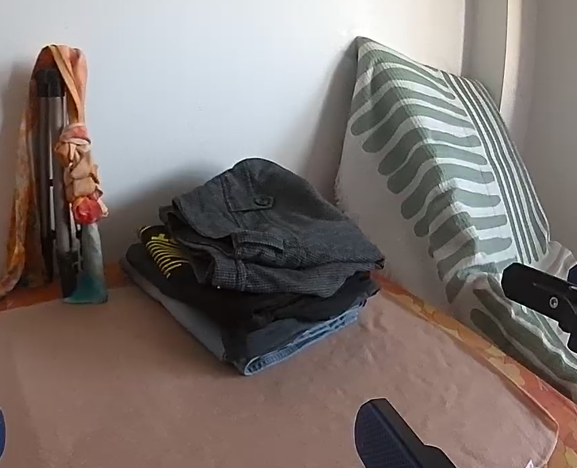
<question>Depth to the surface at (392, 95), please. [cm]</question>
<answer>about 74 centimetres</answer>
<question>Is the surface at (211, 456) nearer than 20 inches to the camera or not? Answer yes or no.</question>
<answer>yes</answer>
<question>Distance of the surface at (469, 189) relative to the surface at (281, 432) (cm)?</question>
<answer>about 61 centimetres</answer>
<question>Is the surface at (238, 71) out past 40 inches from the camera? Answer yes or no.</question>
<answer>no</answer>
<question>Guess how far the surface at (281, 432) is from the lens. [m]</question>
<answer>about 0.35 metres</answer>
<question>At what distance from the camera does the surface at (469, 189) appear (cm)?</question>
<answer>about 76 centimetres</answer>
